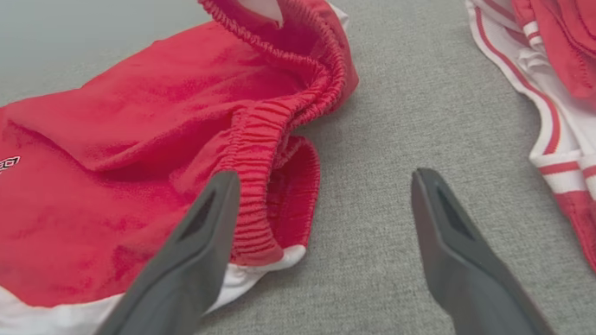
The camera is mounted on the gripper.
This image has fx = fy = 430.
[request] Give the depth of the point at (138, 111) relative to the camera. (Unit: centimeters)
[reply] 23.1 cm from the camera.
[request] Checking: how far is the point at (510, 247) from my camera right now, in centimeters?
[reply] The point at (510, 247) sits about 14.7 cm away.
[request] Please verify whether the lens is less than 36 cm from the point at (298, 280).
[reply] Yes
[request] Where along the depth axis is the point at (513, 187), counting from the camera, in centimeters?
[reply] Close to 16.3 cm.
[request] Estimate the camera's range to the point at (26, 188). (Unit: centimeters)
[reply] 22.6 cm or so.
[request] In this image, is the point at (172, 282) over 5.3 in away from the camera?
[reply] No
